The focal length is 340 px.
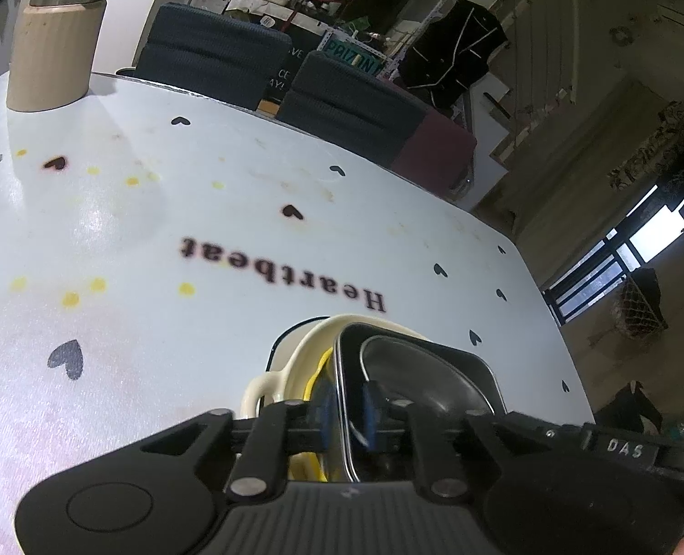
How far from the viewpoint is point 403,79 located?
1647mm

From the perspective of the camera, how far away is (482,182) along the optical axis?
225.1 centimetres

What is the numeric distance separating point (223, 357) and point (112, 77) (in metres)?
0.52

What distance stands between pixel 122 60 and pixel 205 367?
6.791ft

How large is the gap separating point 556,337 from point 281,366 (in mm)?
607

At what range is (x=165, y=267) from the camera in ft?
0.82

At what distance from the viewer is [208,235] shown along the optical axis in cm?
29.7

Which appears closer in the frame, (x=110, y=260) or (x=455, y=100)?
(x=110, y=260)

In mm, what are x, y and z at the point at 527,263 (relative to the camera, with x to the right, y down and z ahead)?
(1561, -150, 2580)

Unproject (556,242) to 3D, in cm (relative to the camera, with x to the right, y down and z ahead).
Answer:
(171.1, -31.8, 234.4)

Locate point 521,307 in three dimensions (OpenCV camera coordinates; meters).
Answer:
(0.330, 0.049, 0.566)

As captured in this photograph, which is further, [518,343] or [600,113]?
[600,113]

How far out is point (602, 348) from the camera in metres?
1.64

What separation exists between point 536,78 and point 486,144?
600 millimetres

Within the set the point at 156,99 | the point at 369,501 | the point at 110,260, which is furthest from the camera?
the point at 156,99

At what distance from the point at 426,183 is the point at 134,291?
1973mm

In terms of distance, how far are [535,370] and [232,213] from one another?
0.48 meters

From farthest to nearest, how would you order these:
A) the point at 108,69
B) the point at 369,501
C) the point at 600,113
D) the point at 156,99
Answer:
1. the point at 600,113
2. the point at 108,69
3. the point at 156,99
4. the point at 369,501

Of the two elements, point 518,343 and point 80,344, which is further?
point 518,343

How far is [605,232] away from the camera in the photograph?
6.579ft

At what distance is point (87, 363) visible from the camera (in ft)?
0.56

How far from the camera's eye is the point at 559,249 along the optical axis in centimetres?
230.4

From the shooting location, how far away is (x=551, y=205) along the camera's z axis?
243.8 centimetres
